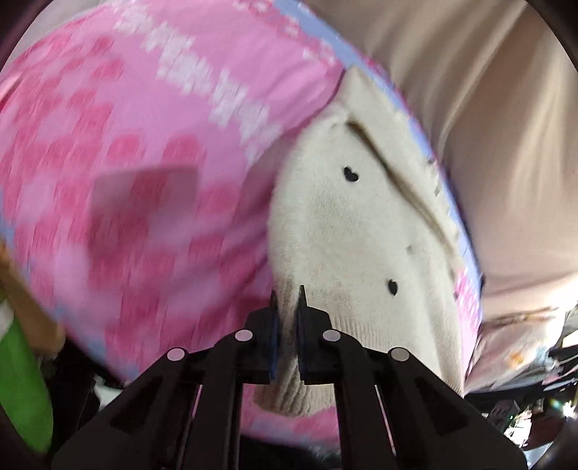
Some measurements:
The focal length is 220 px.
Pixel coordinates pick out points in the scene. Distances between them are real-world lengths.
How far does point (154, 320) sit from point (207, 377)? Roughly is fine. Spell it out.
Seventy-seven millimetres
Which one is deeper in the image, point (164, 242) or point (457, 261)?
Point (457, 261)
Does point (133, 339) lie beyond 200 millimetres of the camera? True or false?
False
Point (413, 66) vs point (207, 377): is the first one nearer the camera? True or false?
False
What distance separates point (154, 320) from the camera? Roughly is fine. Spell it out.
One hundred eleven millimetres
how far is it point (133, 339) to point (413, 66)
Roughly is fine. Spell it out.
Seven hundred seventy-seven millimetres
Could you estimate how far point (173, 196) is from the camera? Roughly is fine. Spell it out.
One hundred thirty-two millimetres
